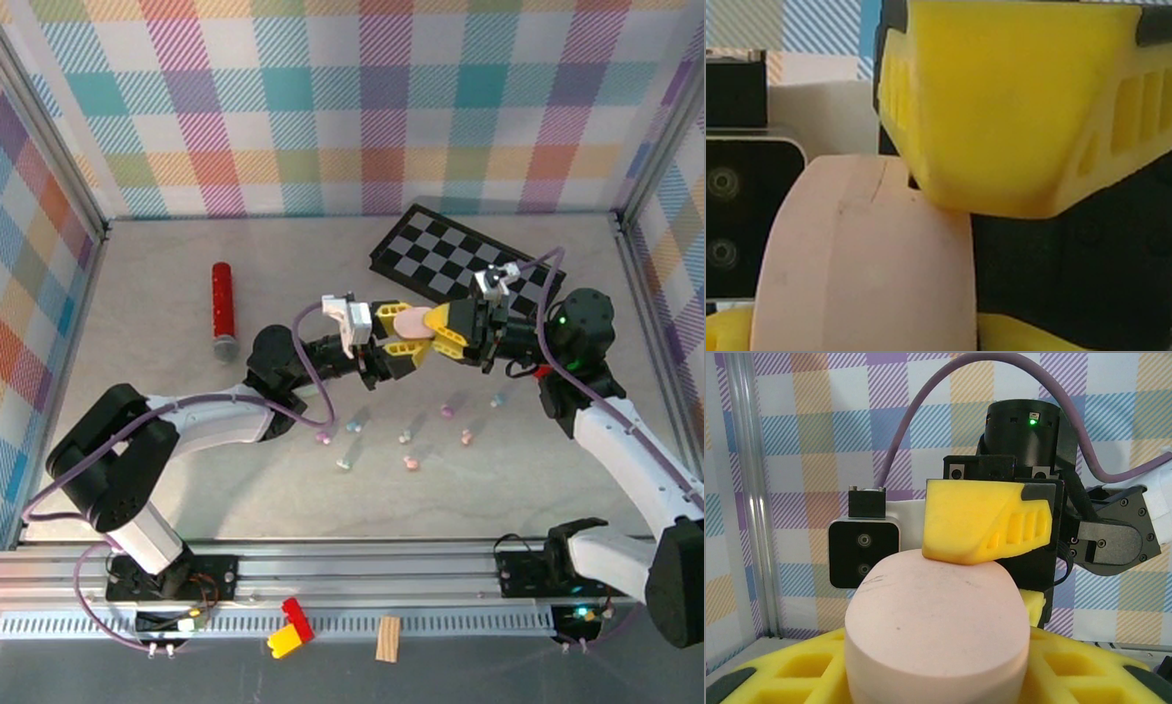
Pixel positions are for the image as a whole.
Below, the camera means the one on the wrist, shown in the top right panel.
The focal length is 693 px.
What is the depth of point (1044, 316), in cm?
15.9
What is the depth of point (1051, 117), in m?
0.09
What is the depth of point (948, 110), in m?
0.09
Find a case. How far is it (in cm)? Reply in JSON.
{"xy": [861, 337], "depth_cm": 7.7}
